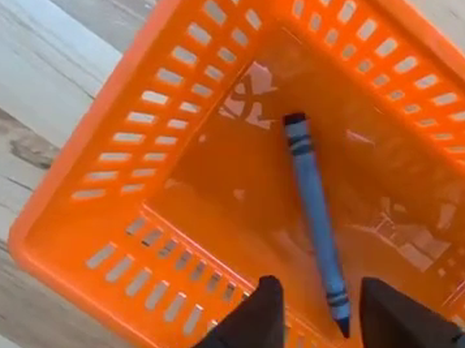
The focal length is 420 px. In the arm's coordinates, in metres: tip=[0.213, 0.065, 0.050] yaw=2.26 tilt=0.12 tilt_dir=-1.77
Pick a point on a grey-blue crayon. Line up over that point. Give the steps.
Grey-blue crayon: at (311, 211)
Going straight down, the gripper lands at: (326, 233)
Offset right in the image ≈ -0.006 m
Offset up in the image ≈ 0.009 m
Image right, in the arm's axes = (cos(yaw), sin(yaw)) = (cos(2.26), sin(2.26)) = (-0.636, 0.772)
Image up, in the arm's axes = (-sin(yaw), cos(yaw)) = (-0.772, -0.636)
Move = offset right × image right + offset up × image up = -0.006 × (-0.636, 0.772) + 0.009 × (-0.772, -0.636) = (-0.003, -0.010) m
New position = tip + move = (0.213, 0.065) + (-0.003, -0.010) = (0.210, 0.055) m
Length of the move = √((-0.003)² + (-0.010)²) = 0.010 m
Lined up before the move (within 0.02 m)? 0.010 < 0.02, so yes
